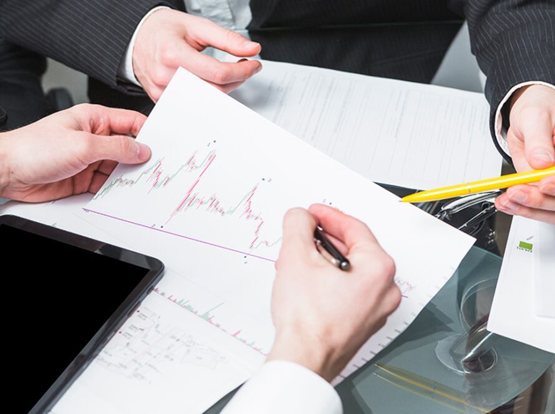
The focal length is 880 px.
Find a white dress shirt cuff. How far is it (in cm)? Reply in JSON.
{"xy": [128, 53], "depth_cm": 89.7}
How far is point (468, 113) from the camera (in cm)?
88.5
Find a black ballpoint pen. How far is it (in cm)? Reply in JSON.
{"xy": [331, 250], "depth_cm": 64.3}
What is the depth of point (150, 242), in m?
0.74
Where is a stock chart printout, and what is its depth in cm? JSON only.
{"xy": [249, 204], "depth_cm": 74.4}
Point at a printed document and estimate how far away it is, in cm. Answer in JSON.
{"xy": [379, 124], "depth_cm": 86.4}
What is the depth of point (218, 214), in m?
0.75
